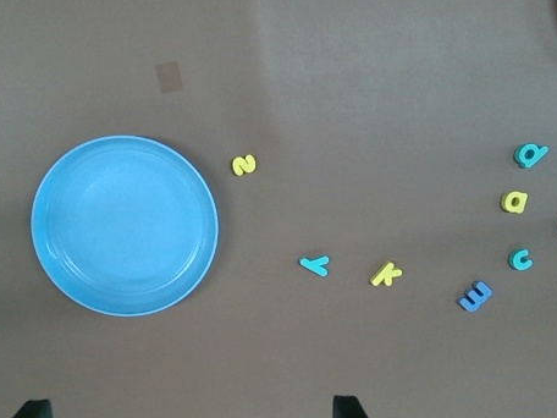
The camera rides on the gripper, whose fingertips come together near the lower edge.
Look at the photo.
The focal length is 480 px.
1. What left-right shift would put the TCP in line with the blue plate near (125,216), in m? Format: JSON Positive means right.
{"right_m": -0.100}
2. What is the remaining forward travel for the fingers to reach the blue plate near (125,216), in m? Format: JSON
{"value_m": 0.364}
